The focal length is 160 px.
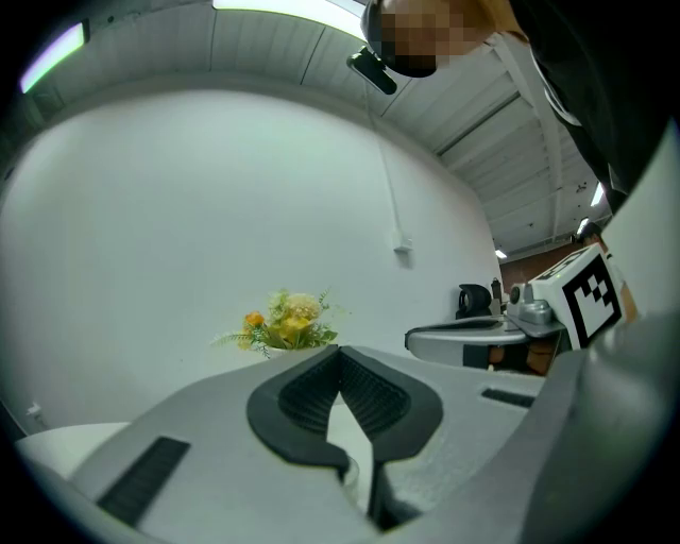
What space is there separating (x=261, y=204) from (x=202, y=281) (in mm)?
280

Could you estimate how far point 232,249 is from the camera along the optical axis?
39.0cm

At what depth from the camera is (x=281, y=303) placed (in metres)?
0.238

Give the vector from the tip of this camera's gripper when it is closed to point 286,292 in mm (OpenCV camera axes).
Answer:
(-95, -16, 141)

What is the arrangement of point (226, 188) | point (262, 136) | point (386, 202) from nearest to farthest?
point (226, 188) → point (262, 136) → point (386, 202)

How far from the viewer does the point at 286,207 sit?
47.9cm

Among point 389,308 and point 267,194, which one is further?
point 389,308

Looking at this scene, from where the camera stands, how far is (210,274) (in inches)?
13.95

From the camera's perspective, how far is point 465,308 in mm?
683

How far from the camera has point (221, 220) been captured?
0.387 meters

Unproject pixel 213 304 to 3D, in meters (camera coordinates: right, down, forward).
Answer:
(-0.326, 0.089, 0.344)

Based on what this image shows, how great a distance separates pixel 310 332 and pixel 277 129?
2.533 feet

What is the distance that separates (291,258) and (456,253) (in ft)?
3.169

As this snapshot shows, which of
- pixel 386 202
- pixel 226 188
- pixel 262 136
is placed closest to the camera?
pixel 226 188

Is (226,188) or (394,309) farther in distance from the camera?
(394,309)

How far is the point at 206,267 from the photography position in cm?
35.2

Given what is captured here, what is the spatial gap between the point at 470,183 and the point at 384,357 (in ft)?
7.949

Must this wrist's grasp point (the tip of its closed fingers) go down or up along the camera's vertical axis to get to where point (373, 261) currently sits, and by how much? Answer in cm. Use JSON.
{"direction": "up", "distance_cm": 8.3}

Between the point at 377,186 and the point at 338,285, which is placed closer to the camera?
the point at 338,285

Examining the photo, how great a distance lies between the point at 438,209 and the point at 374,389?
111.2 cm

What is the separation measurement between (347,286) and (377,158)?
0.705 meters

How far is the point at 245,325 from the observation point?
0.793 feet

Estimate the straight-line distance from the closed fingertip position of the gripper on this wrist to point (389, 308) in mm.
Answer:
498

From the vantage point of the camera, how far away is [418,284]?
2.152 feet

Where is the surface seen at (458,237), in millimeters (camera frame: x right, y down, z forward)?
(811, -222, 937)

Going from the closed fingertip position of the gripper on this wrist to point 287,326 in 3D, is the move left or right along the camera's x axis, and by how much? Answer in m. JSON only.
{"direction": "left", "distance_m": 0.087}

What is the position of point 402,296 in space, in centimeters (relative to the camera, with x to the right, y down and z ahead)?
(24.6, 10.7, 60.3)
